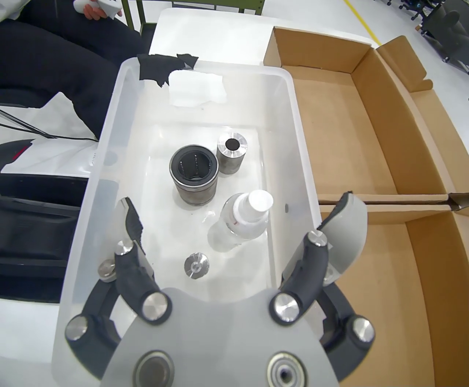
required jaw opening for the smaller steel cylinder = 35mm.
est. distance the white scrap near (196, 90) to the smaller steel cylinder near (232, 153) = 95mm.
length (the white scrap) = 71mm.
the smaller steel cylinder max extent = 60mm.
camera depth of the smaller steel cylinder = 214mm.
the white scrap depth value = 224mm.
